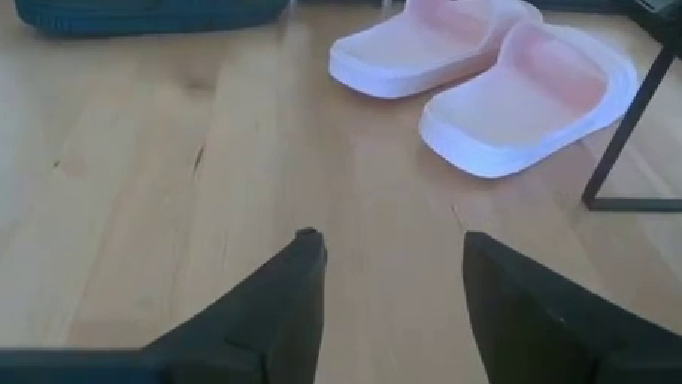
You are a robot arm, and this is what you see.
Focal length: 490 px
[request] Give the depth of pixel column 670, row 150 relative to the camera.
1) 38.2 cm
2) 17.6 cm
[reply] 1)
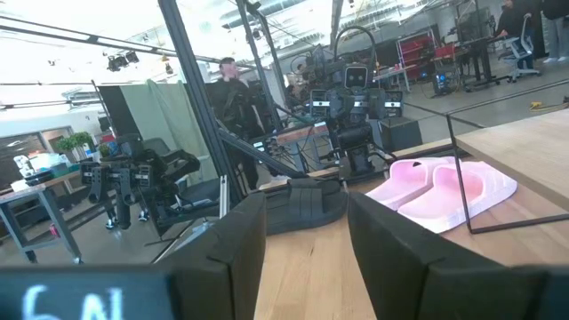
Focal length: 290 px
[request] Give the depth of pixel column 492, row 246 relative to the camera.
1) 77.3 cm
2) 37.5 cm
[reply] 2)
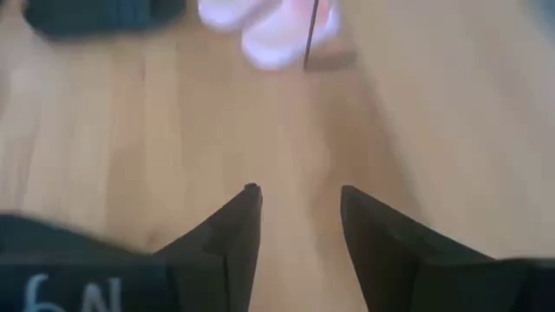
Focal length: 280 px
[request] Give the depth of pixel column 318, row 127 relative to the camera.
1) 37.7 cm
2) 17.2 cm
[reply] 1)
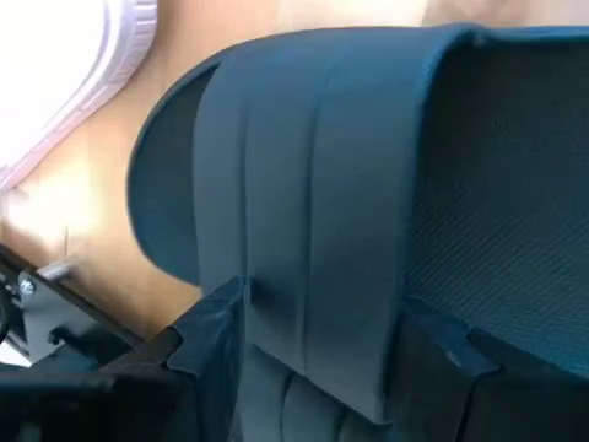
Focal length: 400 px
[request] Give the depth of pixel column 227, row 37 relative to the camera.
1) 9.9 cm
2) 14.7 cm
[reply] 2)
